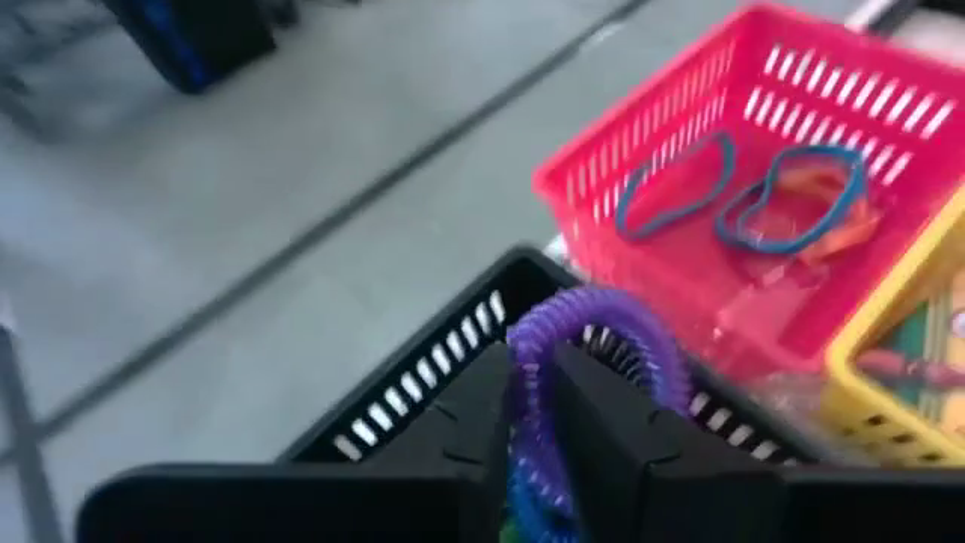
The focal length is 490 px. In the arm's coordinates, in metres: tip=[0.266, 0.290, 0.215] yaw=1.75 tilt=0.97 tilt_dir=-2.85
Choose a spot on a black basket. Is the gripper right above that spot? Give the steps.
Black basket: at (370, 417)
Going straight down, the gripper lands at: (531, 361)
Error right in the picture: about -0.057 m
Error up in the picture: about 0.006 m (measured in the arm's xy plane; from this camera angle, the point appears below the landing spot)
Picture right, in the arm's axes = (cos(yaw), sin(yaw)) = (cos(1.75), sin(1.75)) = (-0.178, 0.984)
Picture up, in the arm's axes = (-sin(yaw), cos(yaw)) = (-0.984, -0.178)
Move = error right * picture right + error up * picture up = -0.057 * (-0.178, 0.984) + 0.006 * (-0.984, -0.178) = (0.004, -0.057) m
Target = tip + move = (0.266, 0.290) + (0.004, -0.057) = (0.270, 0.233) m
Length of the move = sqrt(0.004^2 + (-0.057)^2) = 0.057 m
Lined up (within 0.02 m)? 0.057 >= 0.02, so no
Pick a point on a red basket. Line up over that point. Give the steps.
Red basket: at (786, 82)
Going straight down, the gripper lands at: (531, 361)
Error right in the picture: about 0.127 m
Error up in the picture: about 0.163 m
Picture right, in the arm's axes = (cos(yaw), sin(yaw)) = (cos(1.75), sin(1.75)) = (-0.178, 0.984)
Picture up, in the arm's axes = (-sin(yaw), cos(yaw)) = (-0.984, -0.178)
Move = error right * picture right + error up * picture up = 0.127 * (-0.178, 0.984) + 0.163 * (-0.984, -0.178) = (-0.183, 0.096) m
Target = tip + move = (0.266, 0.290) + (-0.183, 0.096) = (0.083, 0.386) m
Length of the move = sqrt((-0.183)^2 + 0.096^2) = 0.207 m
Lined up to begin with (within 0.02 m)? 0.207 >= 0.02, so no
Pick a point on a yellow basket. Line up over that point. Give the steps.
Yellow basket: at (863, 412)
Going straight down, the gripper lands at: (531, 361)
Error right in the picture: about 0.088 m
Error up in the picture: about -0.002 m
Picture right, in the arm's axes = (cos(yaw), sin(yaw)) = (cos(1.75), sin(1.75)) = (-0.178, 0.984)
Picture up, in the arm's axes = (-sin(yaw), cos(yaw)) = (-0.984, -0.178)
Move = error right * picture right + error up * picture up = 0.088 * (-0.178, 0.984) + (-0.002) * (-0.984, -0.178) = (-0.014, 0.087) m
Target = tip + move = (0.266, 0.290) + (-0.014, 0.087) = (0.252, 0.377) m
Length of the move = sqrt((-0.014)^2 + 0.087^2) = 0.088 m
Lined up to begin with (within 0.02 m)? 0.088 >= 0.02, so no
